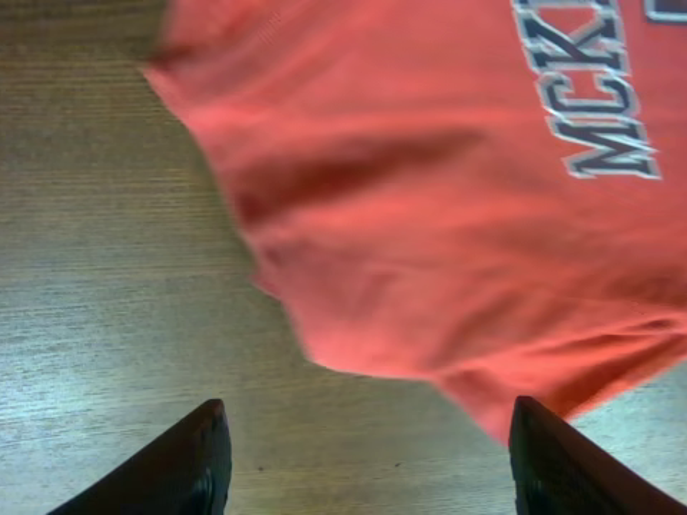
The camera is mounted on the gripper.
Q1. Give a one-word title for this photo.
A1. Laundry

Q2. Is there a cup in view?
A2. No, there is no cup in view.

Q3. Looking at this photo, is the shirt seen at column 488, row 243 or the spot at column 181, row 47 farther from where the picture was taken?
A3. The shirt seen at column 488, row 243.

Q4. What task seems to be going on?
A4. The gripper seems to be handling or folding a red shirt.

